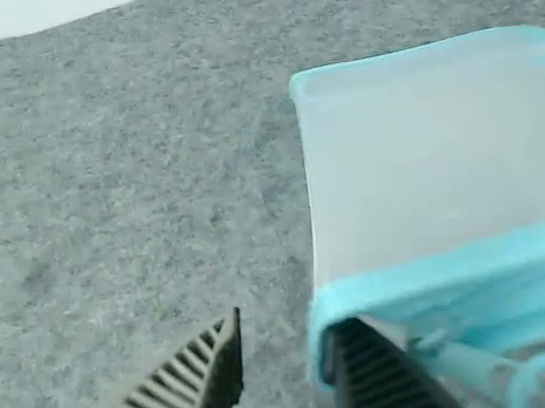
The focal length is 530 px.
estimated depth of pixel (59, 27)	0.407 m
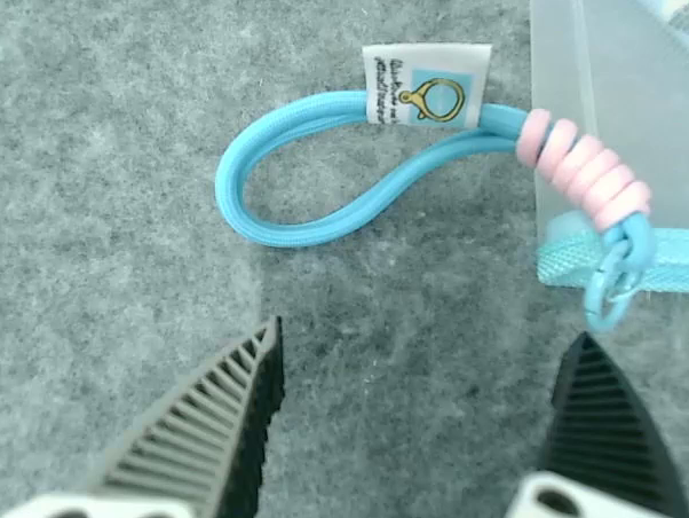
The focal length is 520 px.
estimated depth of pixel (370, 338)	0.152 m
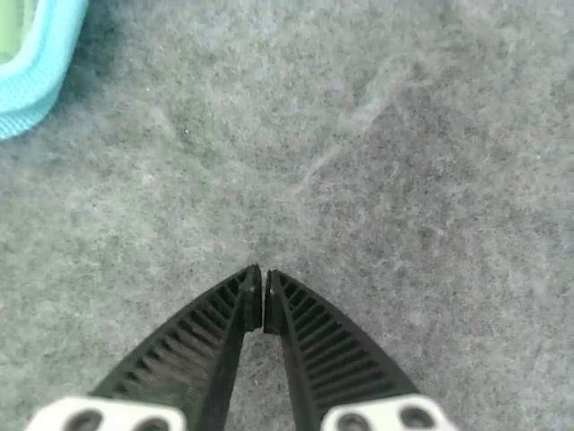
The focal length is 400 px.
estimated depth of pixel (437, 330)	0.145 m
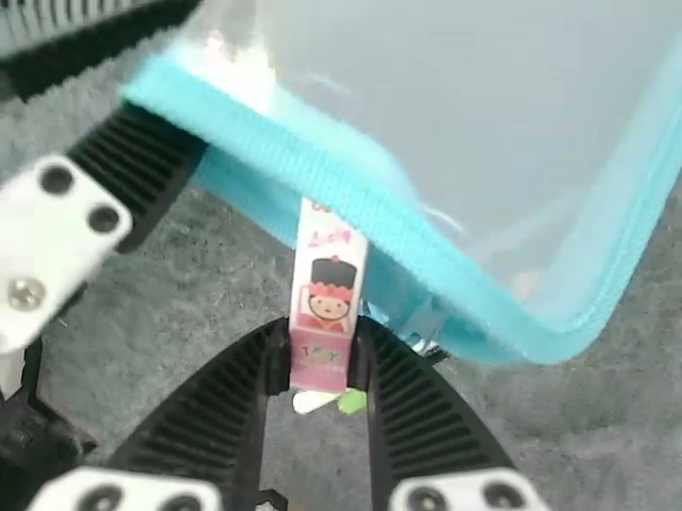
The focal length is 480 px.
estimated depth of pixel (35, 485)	0.248 m
